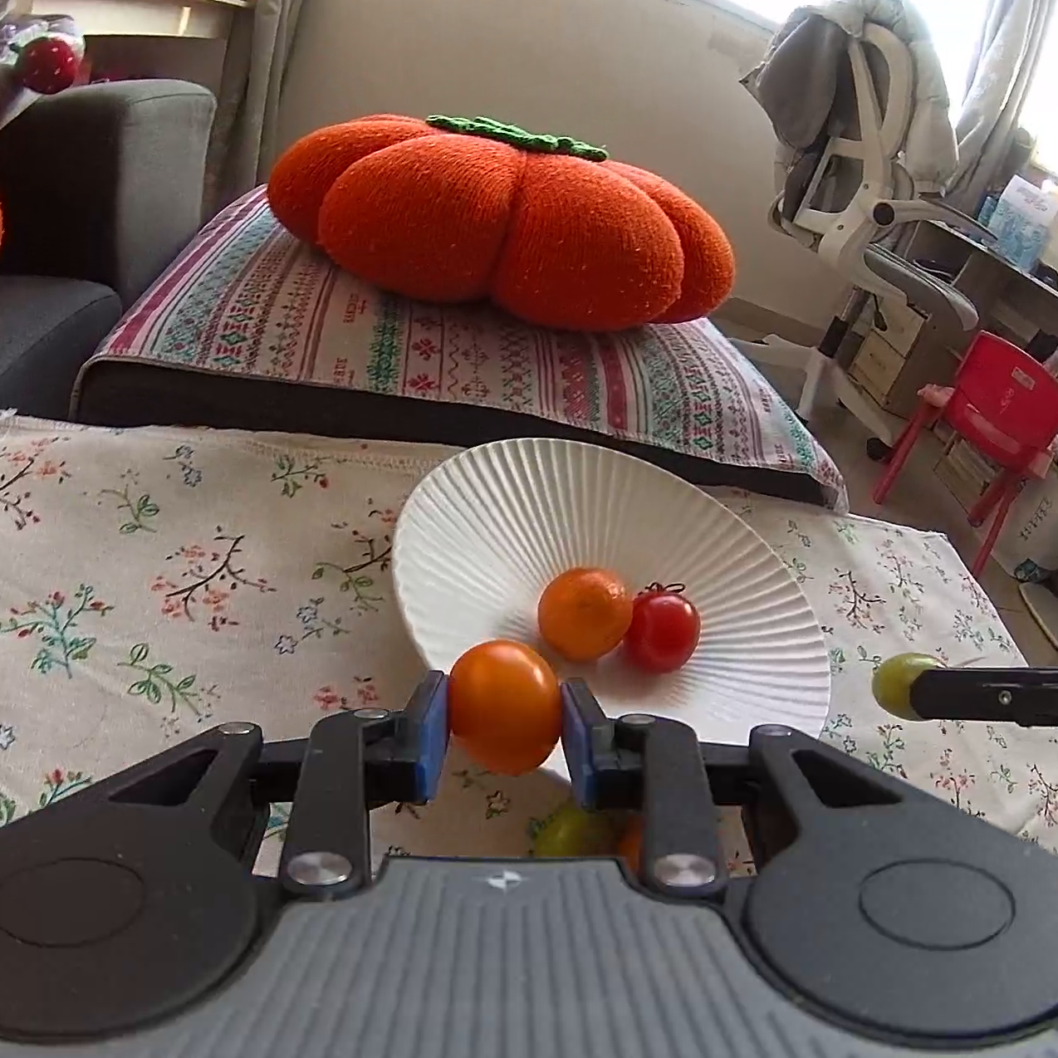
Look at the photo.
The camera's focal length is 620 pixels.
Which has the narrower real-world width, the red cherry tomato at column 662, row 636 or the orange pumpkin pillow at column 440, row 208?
The red cherry tomato.
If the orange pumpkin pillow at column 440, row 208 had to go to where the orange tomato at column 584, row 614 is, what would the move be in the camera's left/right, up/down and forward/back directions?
Right 7.0 centimeters; down 22.3 centimeters; back 6.0 centimeters.
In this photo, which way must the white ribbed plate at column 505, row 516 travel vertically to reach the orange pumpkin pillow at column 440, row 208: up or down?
Up.
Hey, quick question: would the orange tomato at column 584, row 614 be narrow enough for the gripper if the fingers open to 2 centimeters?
No.
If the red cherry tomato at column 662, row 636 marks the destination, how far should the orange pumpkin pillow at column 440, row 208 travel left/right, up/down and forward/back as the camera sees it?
Right 10.8 centimeters; down 23.5 centimeters; back 4.8 centimeters.
